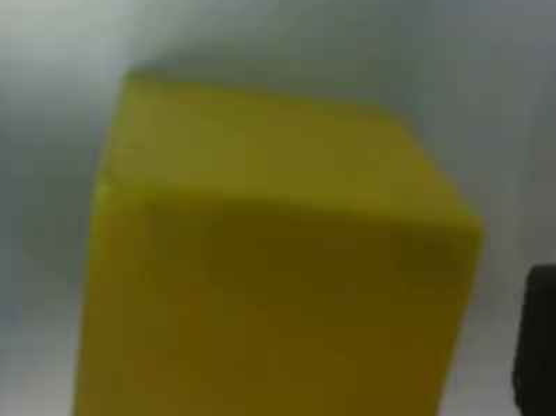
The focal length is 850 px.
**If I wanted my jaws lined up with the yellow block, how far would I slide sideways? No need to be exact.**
Right 7mm

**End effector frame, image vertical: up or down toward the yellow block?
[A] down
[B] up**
B

